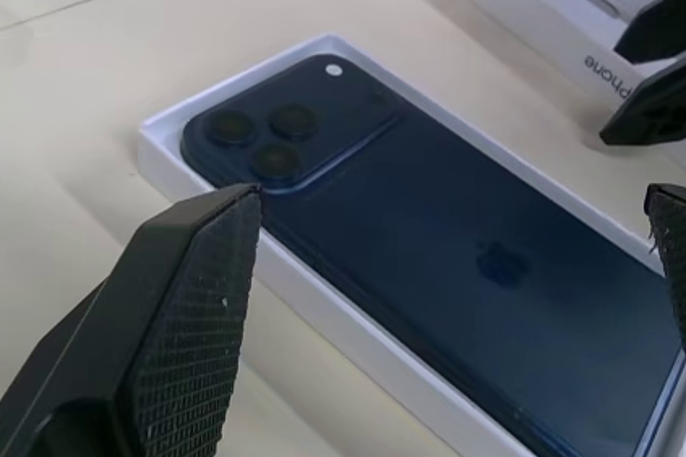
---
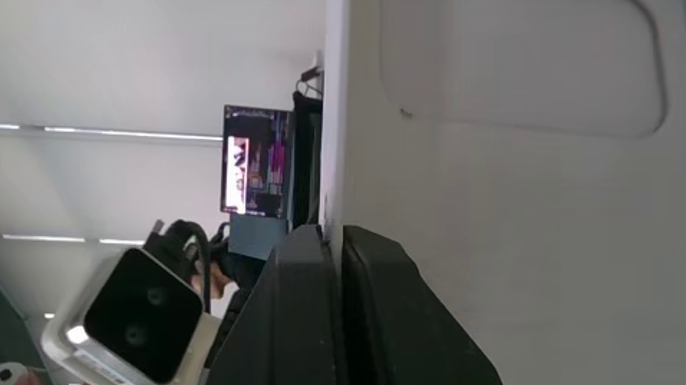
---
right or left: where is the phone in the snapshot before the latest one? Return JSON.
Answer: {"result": "right"}
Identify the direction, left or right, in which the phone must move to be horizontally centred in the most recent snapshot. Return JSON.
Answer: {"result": "right"}
